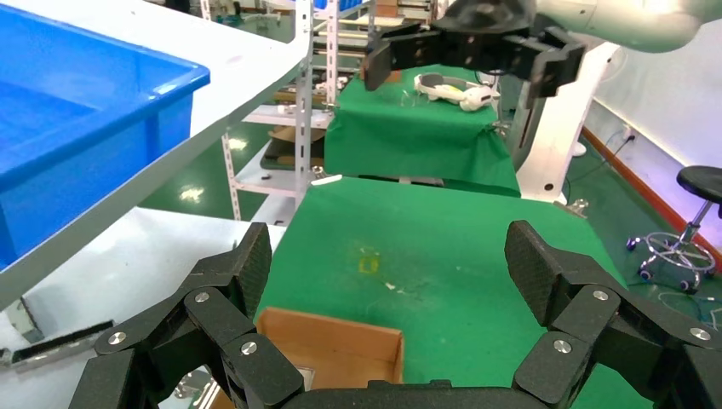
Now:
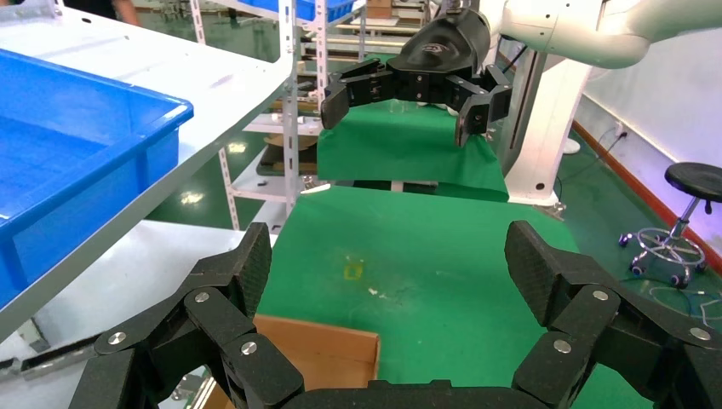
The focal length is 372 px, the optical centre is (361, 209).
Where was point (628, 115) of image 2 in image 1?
[636, 118]
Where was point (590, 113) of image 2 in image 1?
[597, 116]
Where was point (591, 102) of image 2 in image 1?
[598, 105]
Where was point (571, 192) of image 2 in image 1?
[578, 194]
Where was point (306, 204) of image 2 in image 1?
[317, 195]
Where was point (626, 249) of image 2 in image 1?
[633, 253]
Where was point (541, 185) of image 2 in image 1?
[549, 185]
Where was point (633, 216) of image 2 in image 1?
[639, 220]
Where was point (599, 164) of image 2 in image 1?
[606, 168]
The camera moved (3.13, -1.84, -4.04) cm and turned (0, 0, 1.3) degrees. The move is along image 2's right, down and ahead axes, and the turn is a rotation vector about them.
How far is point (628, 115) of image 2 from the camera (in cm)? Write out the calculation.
Match in image 1: (636, 118)
Lens distortion: small
Corrected for the turn = (636, 118) rotated by (0, 0, -1.3) degrees = (634, 112)
Shift in x = 634 - 628 = 6 px, too small to triangulate
Estimated depth ≈ 353.7 cm
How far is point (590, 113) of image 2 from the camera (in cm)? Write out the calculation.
Match in image 1: (597, 116)
Lens distortion: small
Corrected for the turn = (597, 116) rotated by (0, 0, -1.3) degrees = (595, 111)
Shift in x = 595 - 590 = 5 px, too small to triangulate
Estimated depth ≈ 419.1 cm
